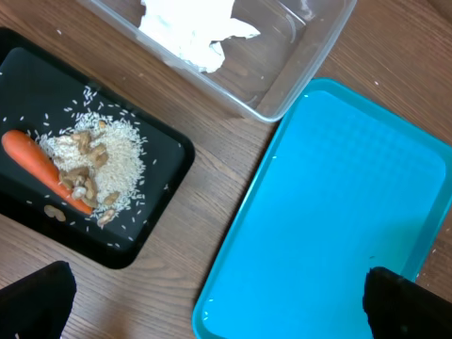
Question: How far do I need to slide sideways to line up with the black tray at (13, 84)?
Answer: left: 25.4 centimetres

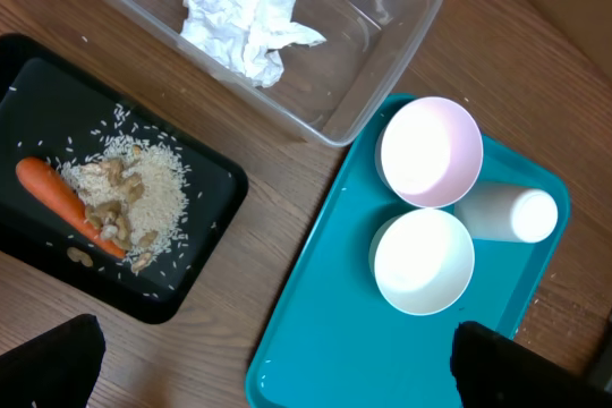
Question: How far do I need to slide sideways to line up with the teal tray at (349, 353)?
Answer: right: 8.6 centimetres

